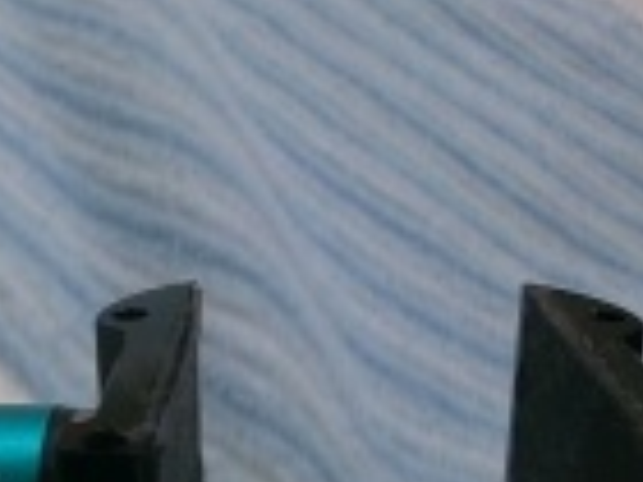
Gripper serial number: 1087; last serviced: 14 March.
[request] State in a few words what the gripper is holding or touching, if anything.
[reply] Nothing that can be seen
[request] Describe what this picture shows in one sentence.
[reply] Two dark gripper fingers, with a teal part at the lower left, are spread apart in front of a pale blue striped cloth with a seam or crease running across it.
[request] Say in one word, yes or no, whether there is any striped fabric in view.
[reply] Yes
[request] What's the range from the camera to the towel at <208, 117>? No need to be exact.
[reply] About 23cm
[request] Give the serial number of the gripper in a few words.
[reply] Serial number 1087
